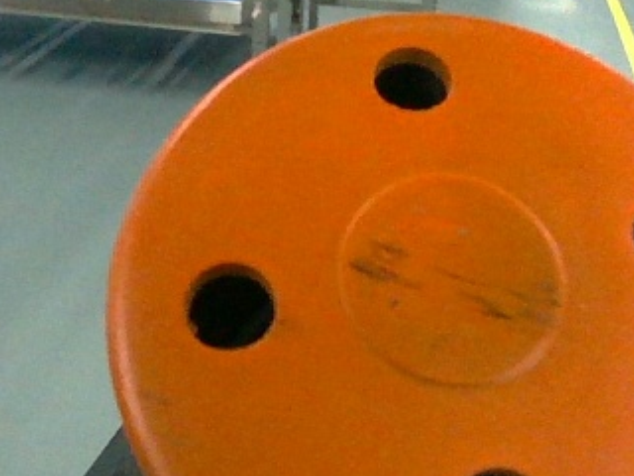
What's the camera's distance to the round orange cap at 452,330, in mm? 79
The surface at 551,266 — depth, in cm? 8.2
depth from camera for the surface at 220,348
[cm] 8.7
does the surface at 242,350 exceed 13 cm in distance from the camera No.
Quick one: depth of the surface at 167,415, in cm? 7.4
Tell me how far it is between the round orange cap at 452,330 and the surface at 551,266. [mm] 13
